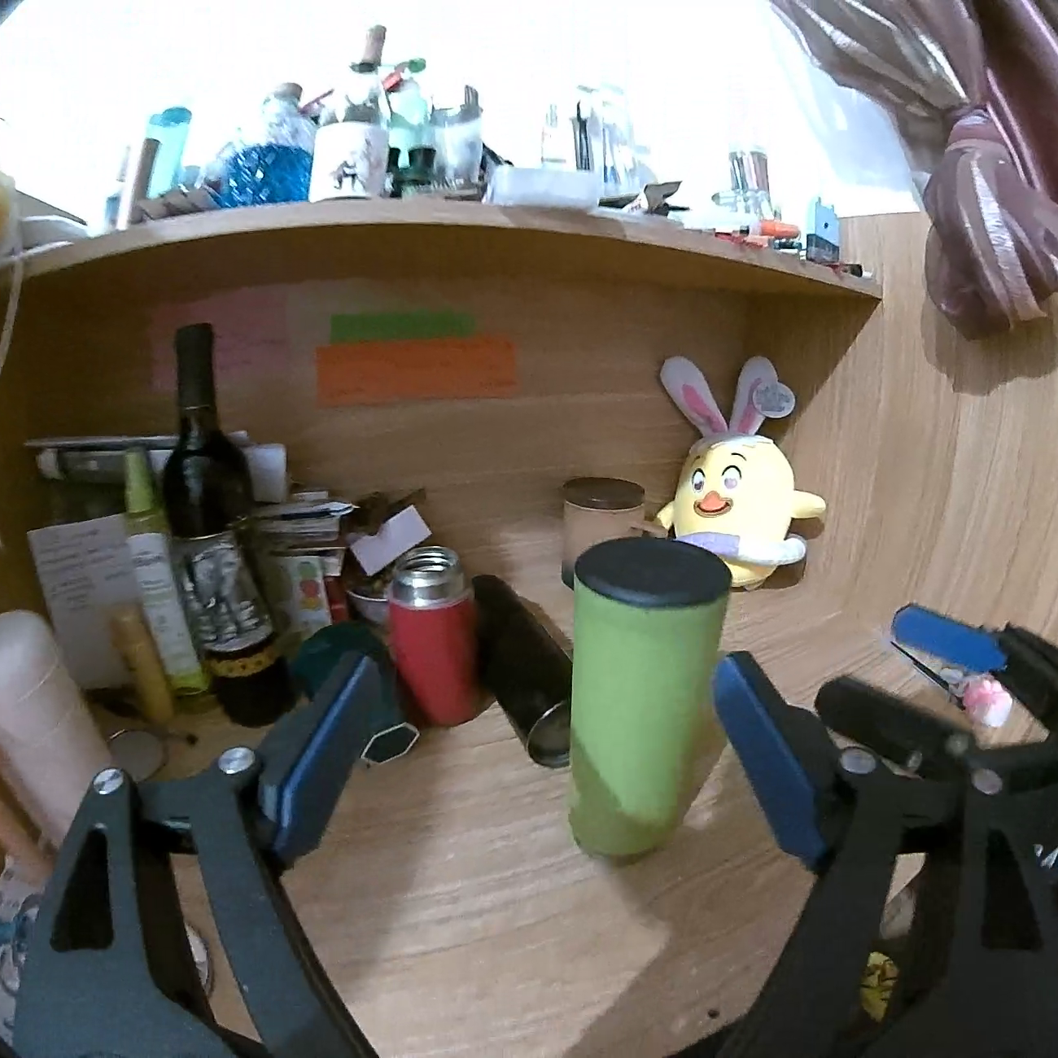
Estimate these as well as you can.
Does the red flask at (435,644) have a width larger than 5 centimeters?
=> Yes.
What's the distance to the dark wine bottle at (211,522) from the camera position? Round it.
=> Close to 27 centimeters.
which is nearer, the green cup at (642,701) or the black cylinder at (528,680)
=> That would be the green cup.
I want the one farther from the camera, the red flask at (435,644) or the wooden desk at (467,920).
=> The red flask, I'd say.
